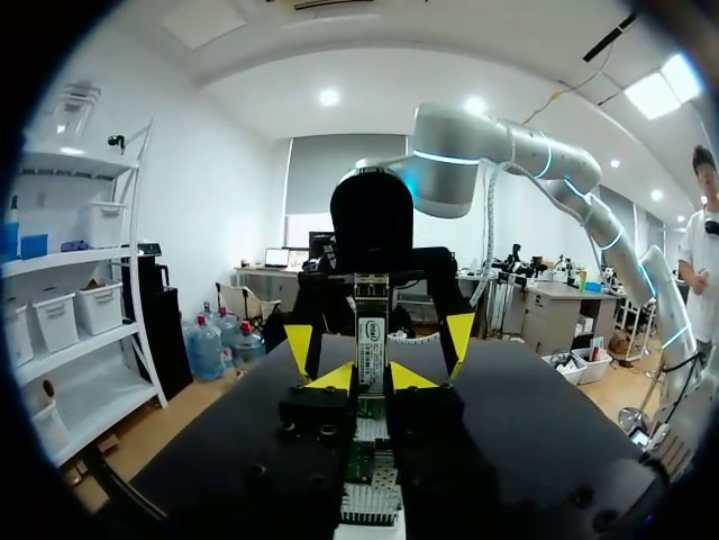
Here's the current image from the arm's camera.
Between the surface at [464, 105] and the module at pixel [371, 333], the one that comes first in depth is the module at pixel [371, 333].
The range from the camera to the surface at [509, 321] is 205.3 cm.
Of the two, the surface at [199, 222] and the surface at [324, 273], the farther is the surface at [199, 222].
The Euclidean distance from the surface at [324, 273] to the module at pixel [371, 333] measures 11.6 cm.
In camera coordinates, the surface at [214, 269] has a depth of 203.7 cm.
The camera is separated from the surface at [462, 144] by 25.8 cm.
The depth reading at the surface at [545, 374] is 39.7 cm.
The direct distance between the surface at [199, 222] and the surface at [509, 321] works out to 317.2 cm.
